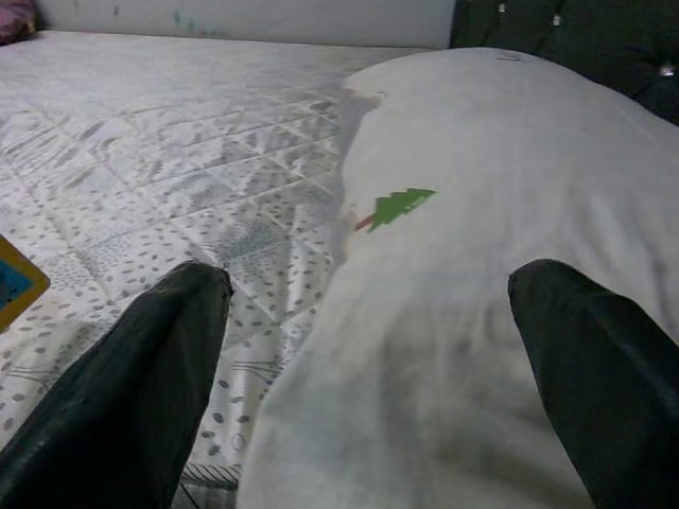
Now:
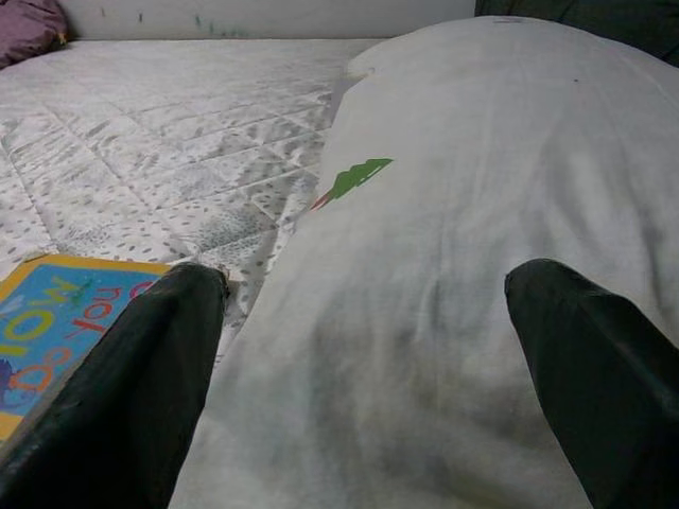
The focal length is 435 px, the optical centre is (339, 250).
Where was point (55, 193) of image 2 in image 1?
[62, 198]
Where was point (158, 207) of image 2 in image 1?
[172, 215]
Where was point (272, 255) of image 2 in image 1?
[290, 265]
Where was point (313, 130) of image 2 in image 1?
[310, 141]
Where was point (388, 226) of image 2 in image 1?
[442, 253]
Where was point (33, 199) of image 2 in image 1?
[40, 204]
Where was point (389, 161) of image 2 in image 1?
[432, 193]
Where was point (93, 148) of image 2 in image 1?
[92, 152]
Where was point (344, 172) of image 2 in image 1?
[383, 198]
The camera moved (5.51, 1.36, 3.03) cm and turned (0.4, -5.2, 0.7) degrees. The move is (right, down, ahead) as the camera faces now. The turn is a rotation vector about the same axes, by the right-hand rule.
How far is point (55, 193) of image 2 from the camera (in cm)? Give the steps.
Match in image 1: (62, 198)
Lens distortion: small
Without the rotation = (62, 198) rotated by (-0.4, 5.2, -0.7) degrees = (114, 207)
Parallax in x = 114 - 55 = 59 px
Pixels from centre = 114 - 339 = -225 px
Depth = (focal length * move right - pixels from centre * move ahead) / parallax = (435 * 5.51 - (-225) * 3.03) / 59 = (2396.85 - (-681.75)) / 59 = 3078.6 / 59 = 52.2 cm
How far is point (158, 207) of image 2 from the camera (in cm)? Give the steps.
Match in image 1: (172, 215)
Lens distortion: small
Without the rotation = (172, 215) rotated by (-0.4, 5.2, -0.7) degrees = (216, 221)
Parallax in x = 216 - 158 = 58 px
Pixels from centre = 216 - 339 = -123 px
Depth = (focal length * move right - pixels from centre * move ahead) / parallax = (435 * 5.51 - (-123) * 3.03) / 58 = (2396.85 - (-372.69)) / 58 = 2769.54 / 58 = 47.8 cm
